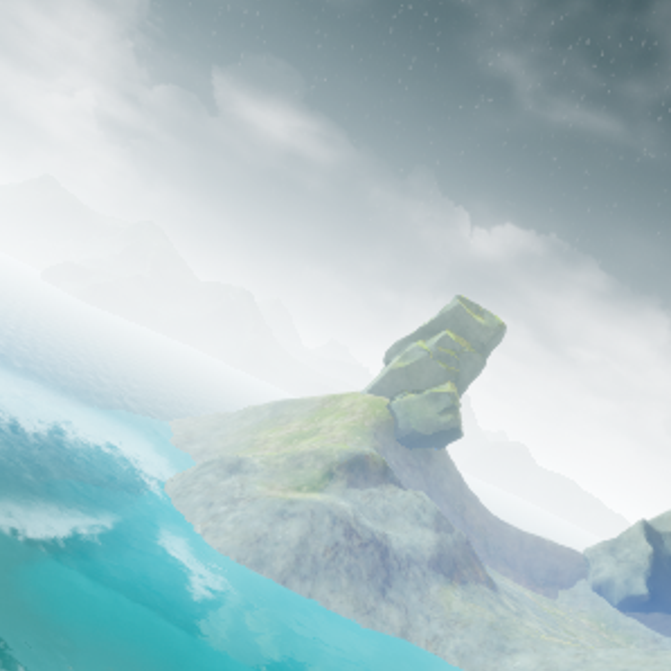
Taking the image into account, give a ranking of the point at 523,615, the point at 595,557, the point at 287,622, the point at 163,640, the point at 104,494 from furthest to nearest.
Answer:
the point at 595,557, the point at 104,494, the point at 523,615, the point at 287,622, the point at 163,640

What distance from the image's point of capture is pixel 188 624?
3609 cm

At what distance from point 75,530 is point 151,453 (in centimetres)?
2053

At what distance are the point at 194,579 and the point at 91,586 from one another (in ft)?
17.6

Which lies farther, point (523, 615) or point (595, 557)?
point (595, 557)

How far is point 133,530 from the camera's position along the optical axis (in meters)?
44.9

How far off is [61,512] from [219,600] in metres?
16.2

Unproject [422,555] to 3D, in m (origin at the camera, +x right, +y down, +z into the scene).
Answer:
(5.86, 14.99, 47.19)

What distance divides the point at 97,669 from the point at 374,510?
22.1 meters

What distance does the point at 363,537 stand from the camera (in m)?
44.8

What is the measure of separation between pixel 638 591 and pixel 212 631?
40321 mm

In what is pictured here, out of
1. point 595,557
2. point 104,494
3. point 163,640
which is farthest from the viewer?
point 595,557

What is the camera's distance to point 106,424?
74.7 meters

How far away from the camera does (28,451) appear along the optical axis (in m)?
64.8

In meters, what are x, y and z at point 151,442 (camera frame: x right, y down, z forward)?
(-17.21, 10.51, 67.95)

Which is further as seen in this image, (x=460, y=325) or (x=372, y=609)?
(x=460, y=325)

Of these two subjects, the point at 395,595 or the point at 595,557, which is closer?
the point at 395,595

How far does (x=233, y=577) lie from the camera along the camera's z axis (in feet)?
131

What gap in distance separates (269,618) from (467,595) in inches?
593

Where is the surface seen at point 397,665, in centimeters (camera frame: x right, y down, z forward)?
(345, 1842, 3847)

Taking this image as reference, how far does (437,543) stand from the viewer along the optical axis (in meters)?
48.8

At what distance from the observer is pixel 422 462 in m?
68.7

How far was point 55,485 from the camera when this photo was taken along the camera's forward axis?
177 ft
